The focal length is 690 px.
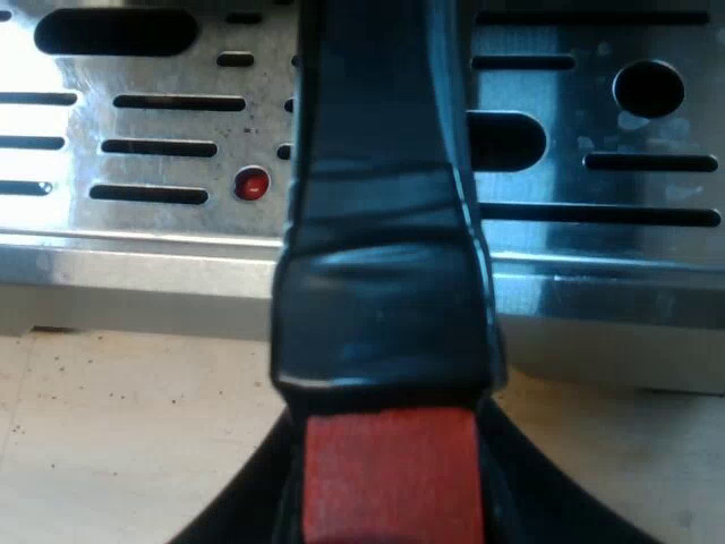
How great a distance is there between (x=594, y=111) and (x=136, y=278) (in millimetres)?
139

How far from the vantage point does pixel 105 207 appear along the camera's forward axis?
8.11 inches

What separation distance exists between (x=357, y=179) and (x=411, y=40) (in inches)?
1.01

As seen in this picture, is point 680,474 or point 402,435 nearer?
point 402,435

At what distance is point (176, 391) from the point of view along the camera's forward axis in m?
0.243

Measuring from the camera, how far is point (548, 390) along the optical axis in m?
0.228

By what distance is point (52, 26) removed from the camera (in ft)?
0.764

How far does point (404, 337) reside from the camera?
3.32 inches

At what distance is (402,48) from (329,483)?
0.063 metres

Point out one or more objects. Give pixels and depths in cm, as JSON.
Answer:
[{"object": "small red button", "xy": [250, 183], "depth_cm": 20.4}, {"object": "handle", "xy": [385, 283], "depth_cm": 8.7}]

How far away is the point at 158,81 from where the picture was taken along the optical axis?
0.717ft

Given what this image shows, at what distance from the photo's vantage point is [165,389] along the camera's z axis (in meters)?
0.244

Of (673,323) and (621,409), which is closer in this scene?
(673,323)

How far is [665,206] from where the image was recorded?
0.184 meters

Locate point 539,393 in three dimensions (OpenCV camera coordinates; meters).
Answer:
(0.055, 0.036, 0.228)

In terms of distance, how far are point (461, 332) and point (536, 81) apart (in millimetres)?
138

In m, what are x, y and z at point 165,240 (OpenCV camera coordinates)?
(-0.060, -0.013, 0.200)
